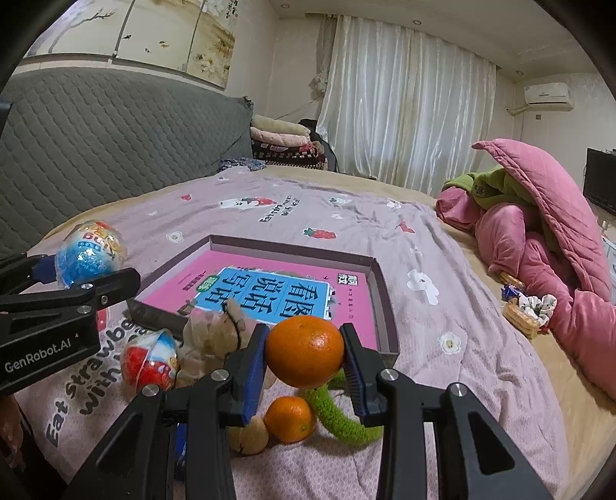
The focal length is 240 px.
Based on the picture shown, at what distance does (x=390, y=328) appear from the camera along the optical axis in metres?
0.236

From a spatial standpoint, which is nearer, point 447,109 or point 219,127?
point 219,127

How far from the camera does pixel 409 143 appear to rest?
7.563 ft

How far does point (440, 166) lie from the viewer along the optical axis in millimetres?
2379

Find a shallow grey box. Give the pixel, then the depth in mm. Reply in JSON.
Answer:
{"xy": [379, 304], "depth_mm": 299}

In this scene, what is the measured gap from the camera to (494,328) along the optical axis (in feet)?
0.894

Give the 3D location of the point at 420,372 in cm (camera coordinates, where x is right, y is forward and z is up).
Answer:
(12.3, 21.6, -11.1)

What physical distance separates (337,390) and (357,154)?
2.782 m

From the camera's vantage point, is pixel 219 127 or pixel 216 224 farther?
pixel 219 127

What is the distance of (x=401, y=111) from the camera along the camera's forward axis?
2.164 m

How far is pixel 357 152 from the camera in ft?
8.138

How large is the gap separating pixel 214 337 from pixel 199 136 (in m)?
1.307

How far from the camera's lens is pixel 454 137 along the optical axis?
2144 millimetres

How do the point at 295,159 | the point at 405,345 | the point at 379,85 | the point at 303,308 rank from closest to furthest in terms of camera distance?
the point at 405,345, the point at 303,308, the point at 295,159, the point at 379,85

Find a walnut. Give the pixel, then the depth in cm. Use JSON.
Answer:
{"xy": [248, 437], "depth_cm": 13.4}

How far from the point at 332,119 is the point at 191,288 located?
2732 millimetres

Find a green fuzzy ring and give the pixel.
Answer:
(335, 415)

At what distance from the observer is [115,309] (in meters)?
0.226

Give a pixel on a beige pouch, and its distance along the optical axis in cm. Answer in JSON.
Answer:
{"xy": [214, 331], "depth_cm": 17.3}

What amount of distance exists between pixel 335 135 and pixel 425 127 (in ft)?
3.644

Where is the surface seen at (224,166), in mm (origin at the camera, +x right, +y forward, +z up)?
(-508, 1315, 642)
